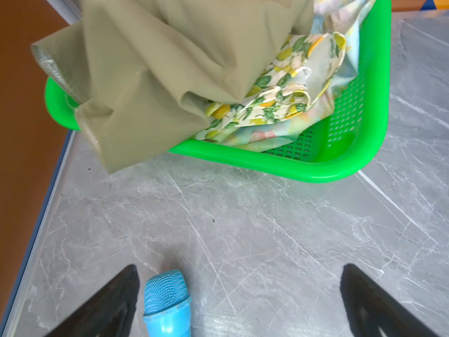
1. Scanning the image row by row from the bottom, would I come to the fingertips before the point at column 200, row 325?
No.
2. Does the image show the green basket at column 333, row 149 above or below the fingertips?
The green basket at column 333, row 149 appears above the fingertips in the image.
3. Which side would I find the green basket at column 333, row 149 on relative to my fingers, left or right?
From what I can see, right.
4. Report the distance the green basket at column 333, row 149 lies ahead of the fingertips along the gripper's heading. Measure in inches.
6.2 in forward.
